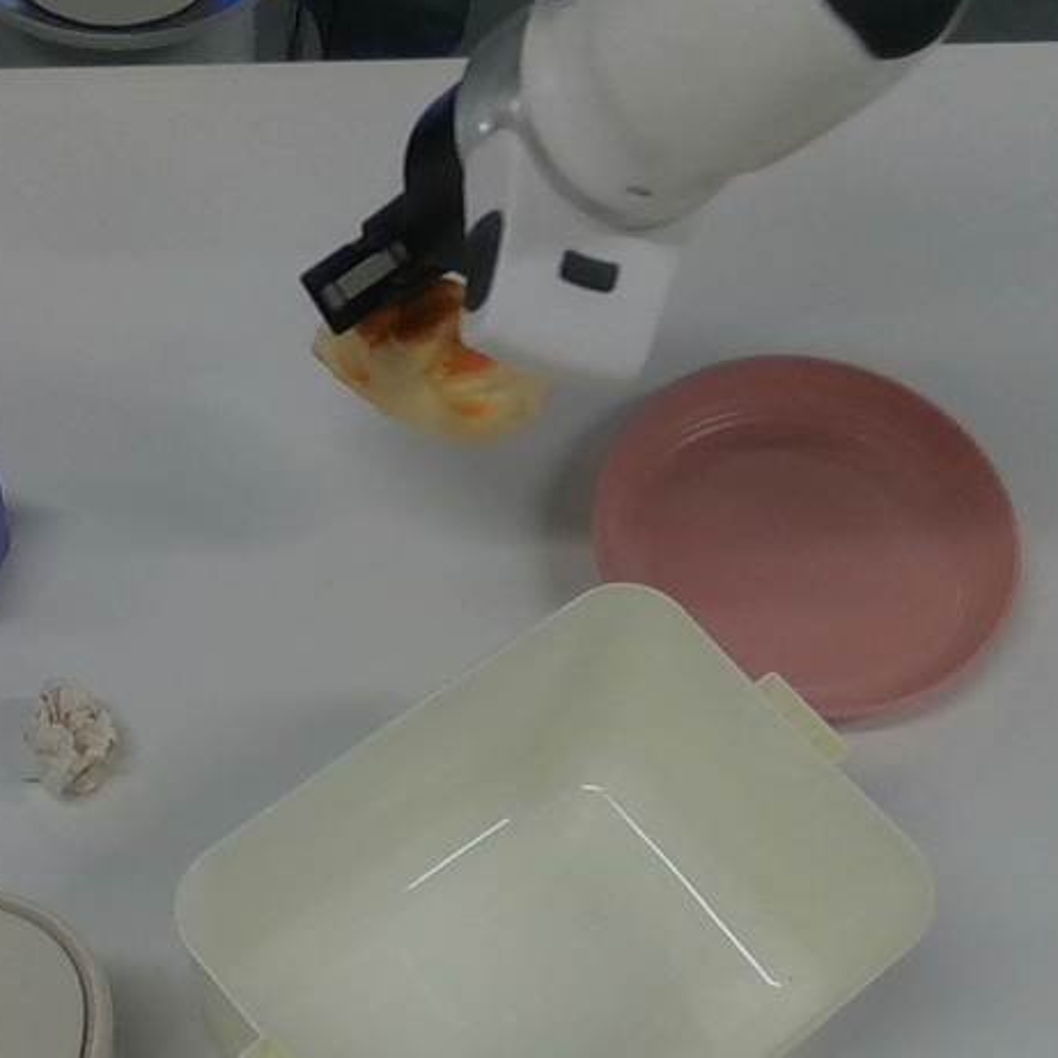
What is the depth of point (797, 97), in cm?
58.1
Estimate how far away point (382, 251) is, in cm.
77.4
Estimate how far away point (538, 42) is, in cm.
64.9
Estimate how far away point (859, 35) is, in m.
0.559
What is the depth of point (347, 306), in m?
0.783
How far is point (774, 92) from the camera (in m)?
0.581
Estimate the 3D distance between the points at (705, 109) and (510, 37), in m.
0.097
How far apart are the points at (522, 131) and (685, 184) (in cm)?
5.5
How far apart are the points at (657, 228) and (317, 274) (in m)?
0.146
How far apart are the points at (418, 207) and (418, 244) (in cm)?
1.6
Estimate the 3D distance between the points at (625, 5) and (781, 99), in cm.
5.5
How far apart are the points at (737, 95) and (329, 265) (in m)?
0.224
